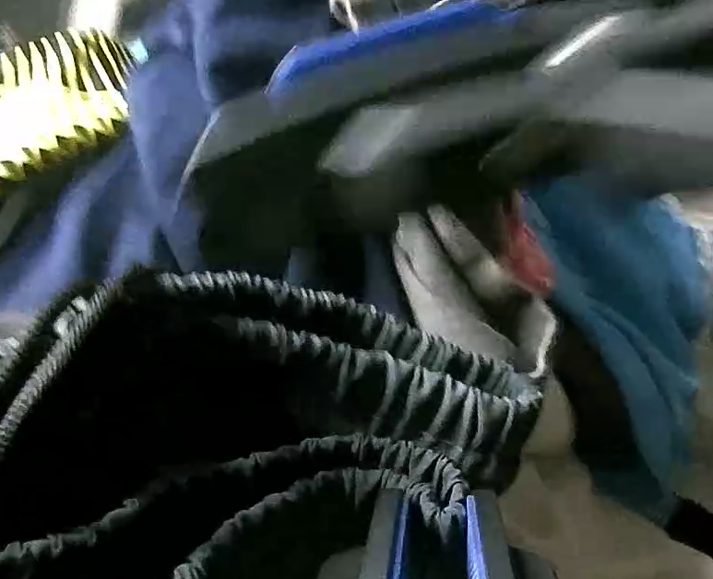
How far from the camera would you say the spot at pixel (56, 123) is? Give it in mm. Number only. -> 198
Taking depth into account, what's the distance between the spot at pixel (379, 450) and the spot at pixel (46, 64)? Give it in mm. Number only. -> 219
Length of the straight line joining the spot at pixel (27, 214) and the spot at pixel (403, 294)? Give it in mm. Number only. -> 141
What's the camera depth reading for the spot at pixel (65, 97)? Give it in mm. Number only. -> 207
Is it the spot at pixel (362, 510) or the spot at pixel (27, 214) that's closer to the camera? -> spot at pixel (362, 510)
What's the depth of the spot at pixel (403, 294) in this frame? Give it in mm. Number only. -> 173
